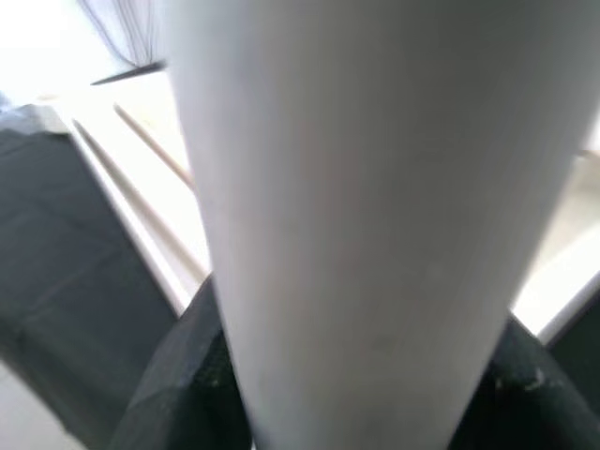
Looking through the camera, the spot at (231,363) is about six centimetres away.
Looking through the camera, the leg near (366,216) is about five centimetres away.
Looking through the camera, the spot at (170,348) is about six centimetres away.
